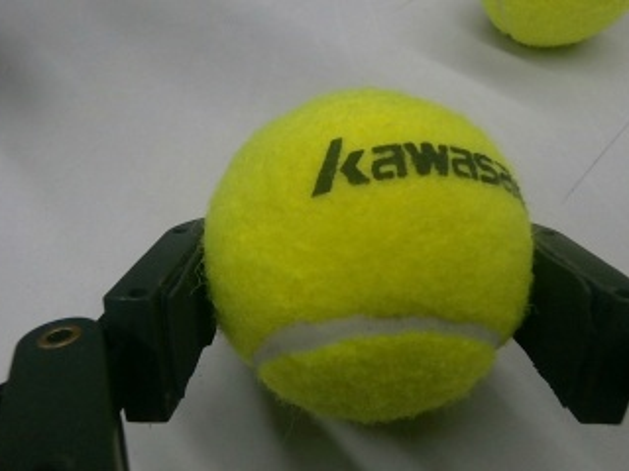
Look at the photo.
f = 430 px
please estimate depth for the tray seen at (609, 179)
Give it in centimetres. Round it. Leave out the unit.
No tray visible.

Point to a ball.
(370, 258)

